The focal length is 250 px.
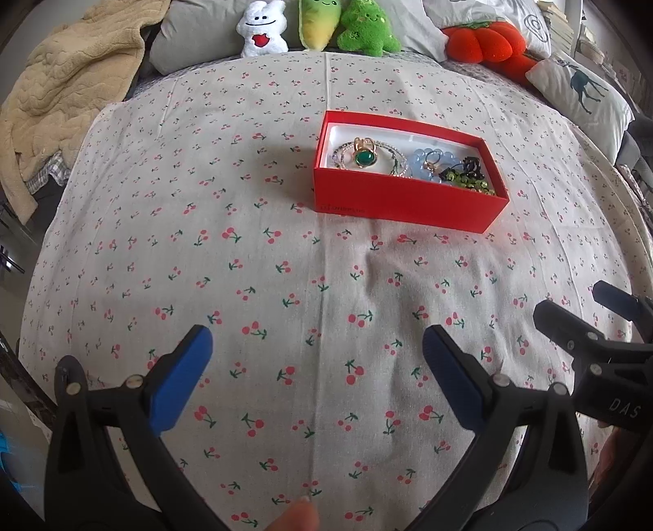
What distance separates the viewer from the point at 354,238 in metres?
0.213

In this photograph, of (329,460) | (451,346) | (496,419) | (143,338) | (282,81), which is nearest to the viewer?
(496,419)

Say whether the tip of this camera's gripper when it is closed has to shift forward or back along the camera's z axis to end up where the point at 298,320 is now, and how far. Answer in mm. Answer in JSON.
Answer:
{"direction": "forward", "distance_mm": 46}

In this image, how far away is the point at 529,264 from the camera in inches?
7.36

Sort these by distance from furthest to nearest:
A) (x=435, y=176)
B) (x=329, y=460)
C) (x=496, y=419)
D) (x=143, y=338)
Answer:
(x=435, y=176) > (x=143, y=338) > (x=329, y=460) > (x=496, y=419)

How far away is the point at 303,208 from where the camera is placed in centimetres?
23.0

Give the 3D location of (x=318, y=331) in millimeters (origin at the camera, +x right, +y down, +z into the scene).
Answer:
(2, 53, 173)

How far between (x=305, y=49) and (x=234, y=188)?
1.588 feet

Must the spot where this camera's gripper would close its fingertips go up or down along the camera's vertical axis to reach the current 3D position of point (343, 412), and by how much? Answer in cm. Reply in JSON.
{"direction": "down", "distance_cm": 6.7}

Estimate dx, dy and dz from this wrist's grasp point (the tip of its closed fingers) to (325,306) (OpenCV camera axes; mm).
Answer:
(8, 1, 52)

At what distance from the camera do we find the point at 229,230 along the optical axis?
0.213 metres

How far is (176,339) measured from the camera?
0.549 feet

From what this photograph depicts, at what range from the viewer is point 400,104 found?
31.3 centimetres

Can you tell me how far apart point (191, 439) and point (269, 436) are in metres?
0.059

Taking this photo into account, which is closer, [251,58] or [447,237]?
[447,237]

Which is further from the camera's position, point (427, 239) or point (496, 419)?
point (427, 239)

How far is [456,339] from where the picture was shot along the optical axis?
0.538ft

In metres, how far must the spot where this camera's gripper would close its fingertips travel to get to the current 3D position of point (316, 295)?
0.056

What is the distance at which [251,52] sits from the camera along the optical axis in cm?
43.1

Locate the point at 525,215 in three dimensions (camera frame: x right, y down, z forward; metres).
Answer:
(0.255, -0.051, 0.222)

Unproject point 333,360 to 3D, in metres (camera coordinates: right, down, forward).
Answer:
(0.012, 0.071, 0.162)

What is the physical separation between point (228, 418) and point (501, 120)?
0.571 m

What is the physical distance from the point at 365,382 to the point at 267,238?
137mm

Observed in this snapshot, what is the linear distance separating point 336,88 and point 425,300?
341mm

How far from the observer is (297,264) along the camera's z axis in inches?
7.80

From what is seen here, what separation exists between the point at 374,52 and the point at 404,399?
26.42 inches

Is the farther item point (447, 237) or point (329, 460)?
point (447, 237)
